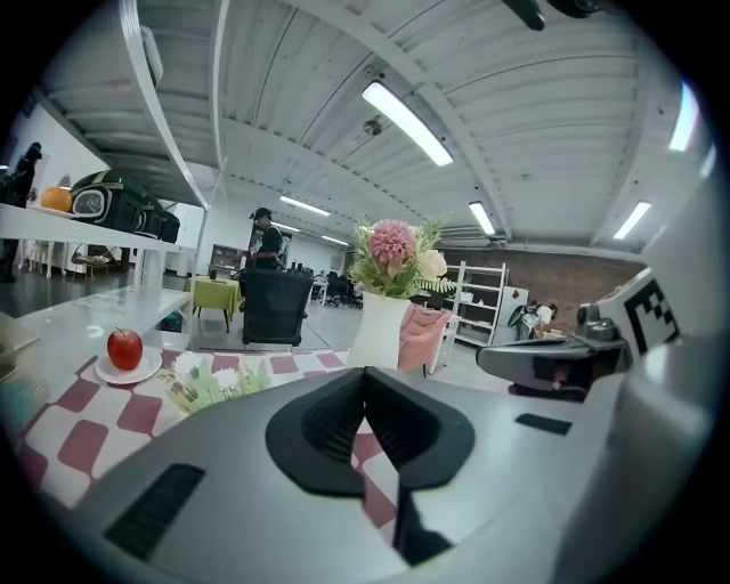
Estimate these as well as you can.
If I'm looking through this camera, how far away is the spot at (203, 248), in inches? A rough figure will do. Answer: 138 in
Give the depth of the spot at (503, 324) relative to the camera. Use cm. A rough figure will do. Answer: 297 cm
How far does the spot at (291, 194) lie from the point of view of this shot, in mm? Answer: 3941 mm
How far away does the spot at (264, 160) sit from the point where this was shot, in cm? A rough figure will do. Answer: 250 cm
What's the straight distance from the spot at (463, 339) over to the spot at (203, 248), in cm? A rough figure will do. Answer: 702 cm
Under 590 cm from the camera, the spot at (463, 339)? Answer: Yep
